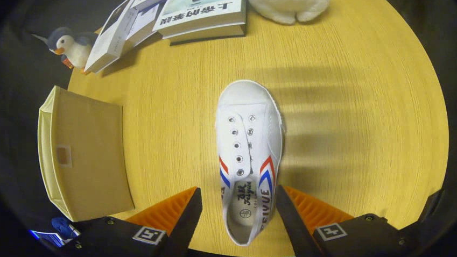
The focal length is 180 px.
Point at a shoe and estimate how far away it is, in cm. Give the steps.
Pixel: (248, 116)
Endpoints: (220, 164), (280, 160)
Span in the image = √((280 - 220)² + (164 - 160)²) = 60 px
Physical span ≈ 7.5 cm
Distance from the camera = focal length × physical span / span in the image = 180 × 7.5 / 60 = 22.5 cm
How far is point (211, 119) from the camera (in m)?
0.288
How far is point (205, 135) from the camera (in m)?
0.287
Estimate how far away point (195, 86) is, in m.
0.304
